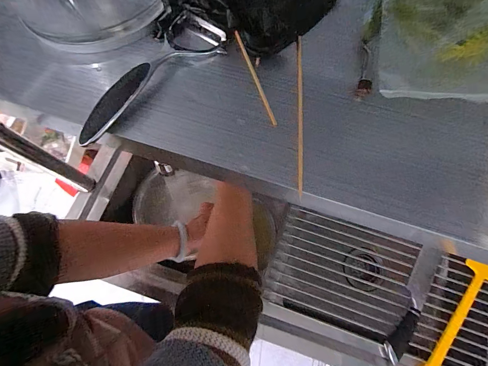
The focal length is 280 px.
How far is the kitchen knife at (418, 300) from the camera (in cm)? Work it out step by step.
Edge pixels: (435, 248), (390, 363)
Actual size parallel to the image plane ≈ 23.9 cm
Apparent size = sqrt((435 - 390)^2 + (363 - 248)^2) = 123 px
Depth = focal length * actual size / apparent size = 280 * 23.9 / 123 = 54.4 cm
